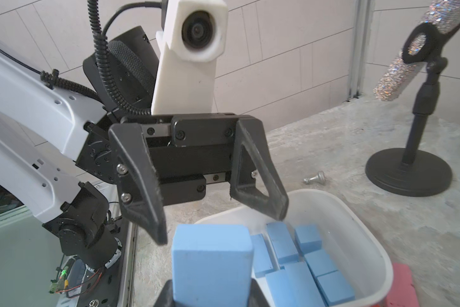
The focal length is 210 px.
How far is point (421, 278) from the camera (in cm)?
26.8
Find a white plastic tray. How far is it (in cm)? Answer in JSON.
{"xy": [360, 257], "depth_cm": 28.0}
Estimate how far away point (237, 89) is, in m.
0.639
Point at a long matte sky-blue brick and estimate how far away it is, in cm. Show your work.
Location: (202, 278)
Endpoints: (173, 285), (250, 285)
Size in pixels = 250 - 173 = 77 px
Actual size ≈ 2.6 cm
Distance = focal length × actual size / size in pixels = 210 × 2.6 / 77 = 7.1 cm
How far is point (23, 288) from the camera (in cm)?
44.1
